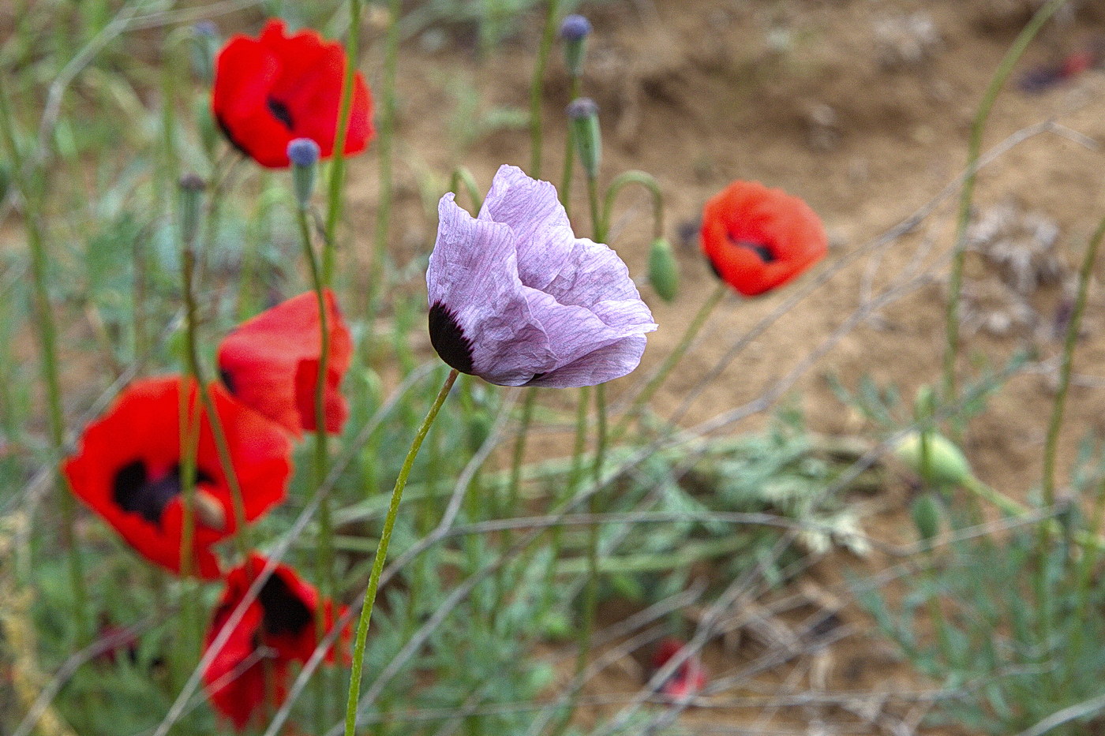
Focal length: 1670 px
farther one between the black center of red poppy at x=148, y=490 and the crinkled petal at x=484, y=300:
the black center of red poppy
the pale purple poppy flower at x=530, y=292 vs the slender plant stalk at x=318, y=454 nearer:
the pale purple poppy flower
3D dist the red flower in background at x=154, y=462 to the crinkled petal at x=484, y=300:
28.1 centimetres
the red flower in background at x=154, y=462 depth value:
63.3 centimetres
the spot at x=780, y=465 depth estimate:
84.7 centimetres
